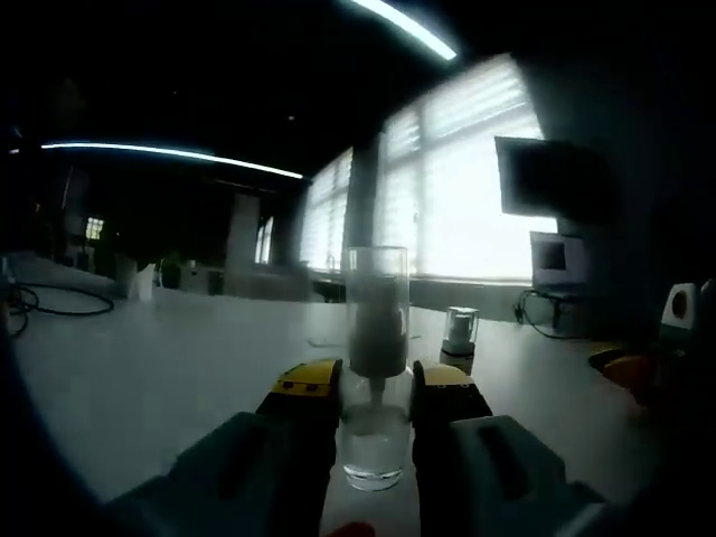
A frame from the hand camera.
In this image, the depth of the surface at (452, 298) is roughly 1518 millimeters.
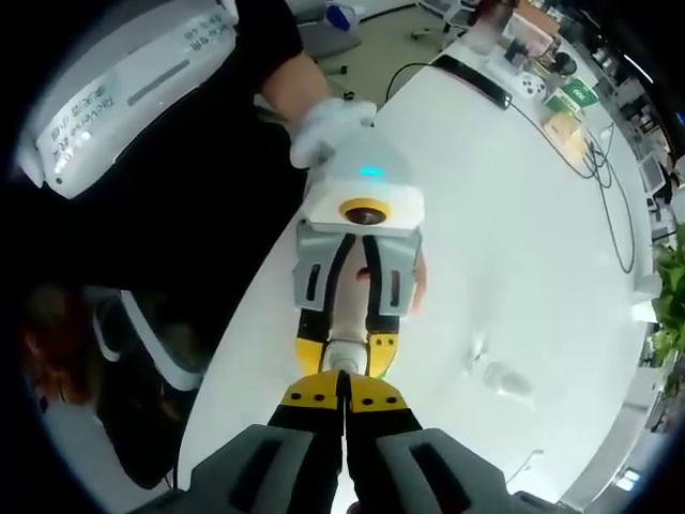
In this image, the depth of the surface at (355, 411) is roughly 70 millimeters.
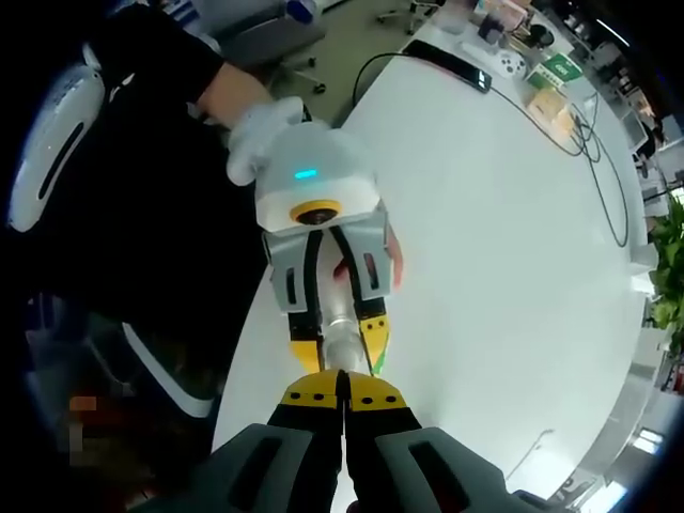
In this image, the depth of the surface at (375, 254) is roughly 167 millimeters.
